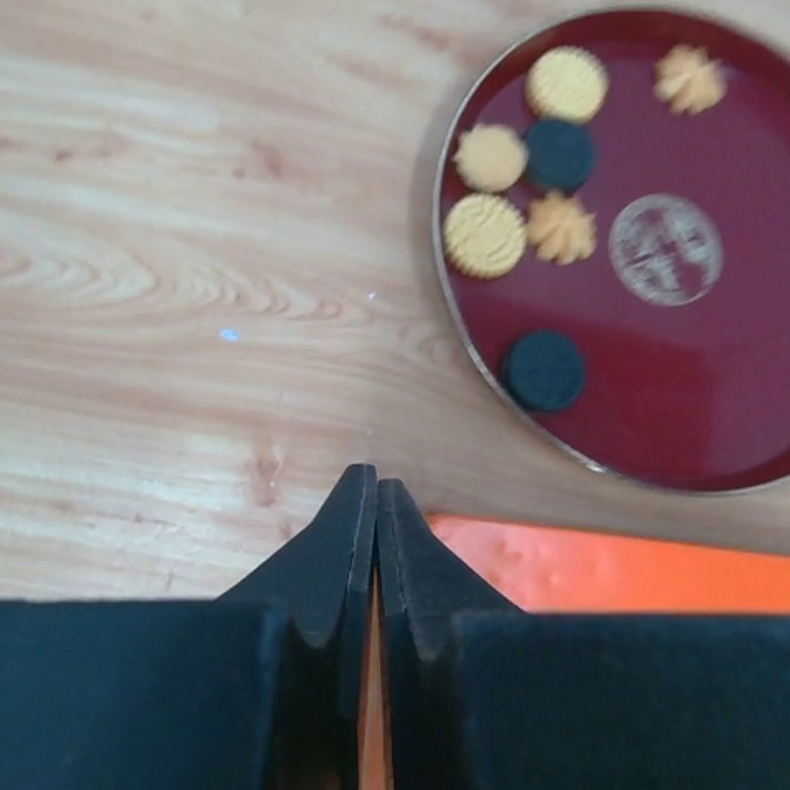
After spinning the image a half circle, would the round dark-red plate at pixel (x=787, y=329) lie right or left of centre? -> left
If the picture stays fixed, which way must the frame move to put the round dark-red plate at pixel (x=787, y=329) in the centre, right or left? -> right
